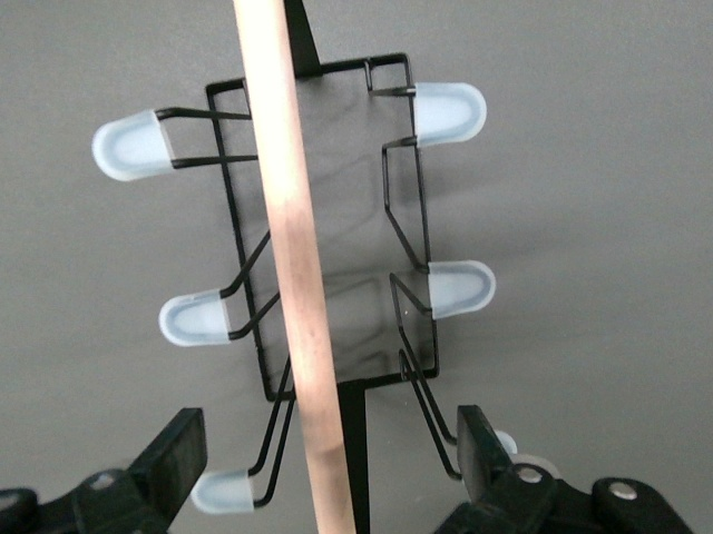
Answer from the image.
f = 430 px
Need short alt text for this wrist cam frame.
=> Wooden stick across a black wire rack, gripper below
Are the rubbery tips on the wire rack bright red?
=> No, they're translucent whitish.
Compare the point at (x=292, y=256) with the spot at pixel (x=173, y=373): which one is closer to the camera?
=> point at (x=292, y=256)
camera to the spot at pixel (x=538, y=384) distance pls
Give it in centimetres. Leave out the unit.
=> 33.3
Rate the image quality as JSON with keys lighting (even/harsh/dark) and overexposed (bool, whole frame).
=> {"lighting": "even", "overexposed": false}
